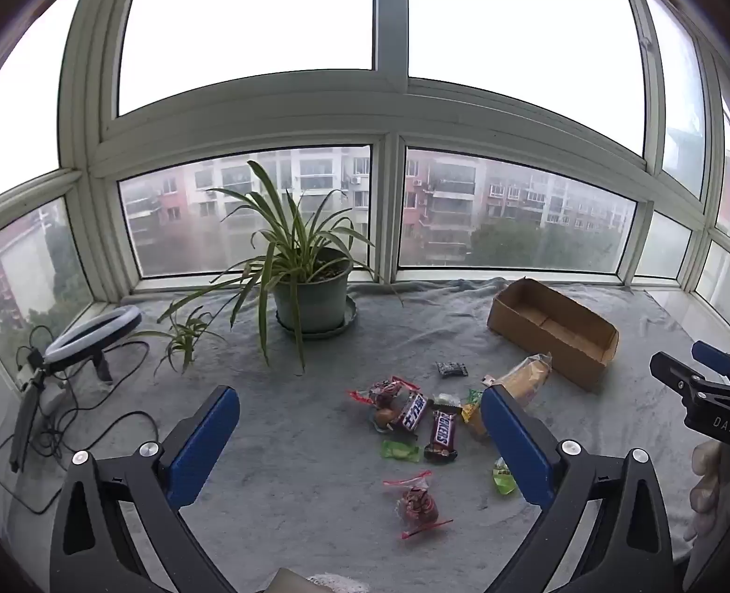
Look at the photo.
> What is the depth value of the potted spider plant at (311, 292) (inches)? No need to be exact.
17 in
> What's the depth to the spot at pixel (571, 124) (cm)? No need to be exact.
47 cm
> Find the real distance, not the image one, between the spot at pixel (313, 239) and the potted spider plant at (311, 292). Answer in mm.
82 mm
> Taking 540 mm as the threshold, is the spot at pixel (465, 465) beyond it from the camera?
no
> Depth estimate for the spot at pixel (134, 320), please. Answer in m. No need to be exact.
0.40 m
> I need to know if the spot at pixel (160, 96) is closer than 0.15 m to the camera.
no
